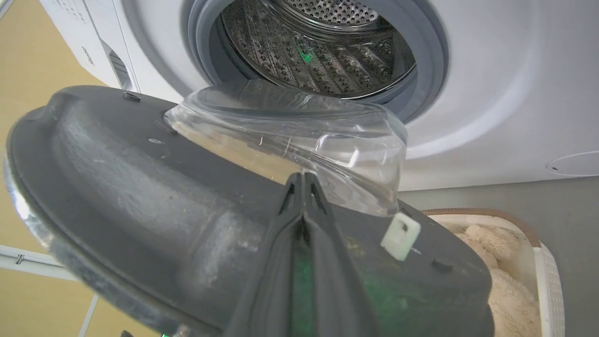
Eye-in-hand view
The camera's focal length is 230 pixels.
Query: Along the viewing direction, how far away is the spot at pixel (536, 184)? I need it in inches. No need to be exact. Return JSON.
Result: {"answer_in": 17}
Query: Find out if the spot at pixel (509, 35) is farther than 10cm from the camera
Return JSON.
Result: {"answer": true}
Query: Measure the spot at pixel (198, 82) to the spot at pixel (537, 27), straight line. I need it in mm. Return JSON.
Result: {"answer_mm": 410}
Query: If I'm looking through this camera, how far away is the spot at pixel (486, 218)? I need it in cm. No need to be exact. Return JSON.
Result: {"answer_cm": 38}
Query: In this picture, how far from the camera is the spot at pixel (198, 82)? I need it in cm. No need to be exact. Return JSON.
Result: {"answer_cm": 37}
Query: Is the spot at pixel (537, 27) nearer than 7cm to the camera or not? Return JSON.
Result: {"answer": false}
